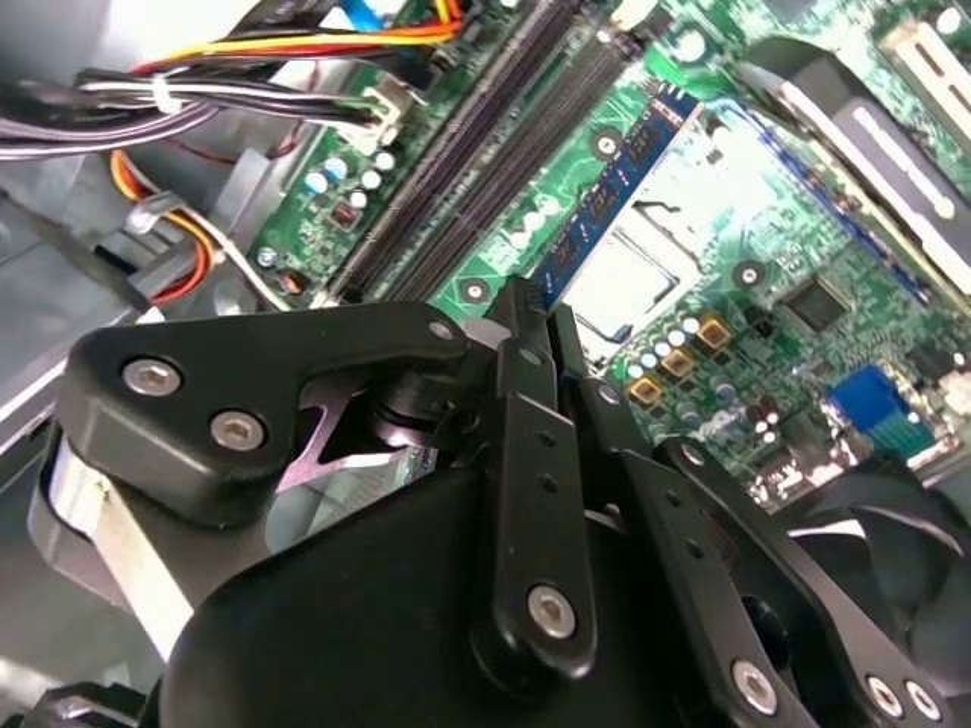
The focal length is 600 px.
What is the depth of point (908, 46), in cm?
17.2
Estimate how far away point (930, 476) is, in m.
0.23
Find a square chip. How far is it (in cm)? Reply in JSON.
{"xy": [813, 304], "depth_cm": 23.1}
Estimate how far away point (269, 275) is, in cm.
24.5
